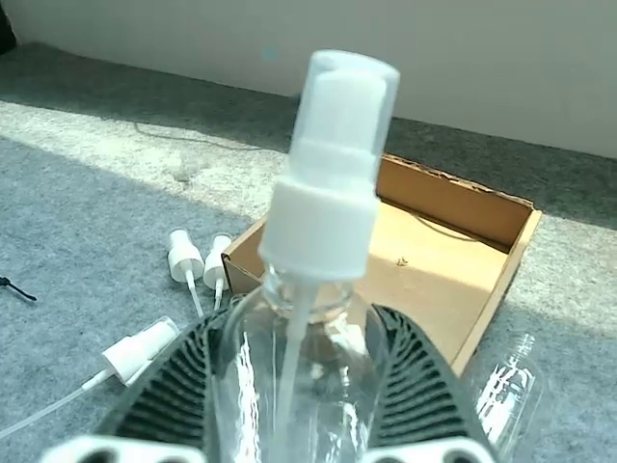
Who's farther from the camera here, the bare bottle at x=506, y=391 or the surface at x=120, y=77? The surface at x=120, y=77.
How far is the surface at x=373, y=344 from where the picture was taken? 0.102m.
Quick one: how much further out is the surface at x=201, y=266 than the surface at x=338, y=252? 0.224m.
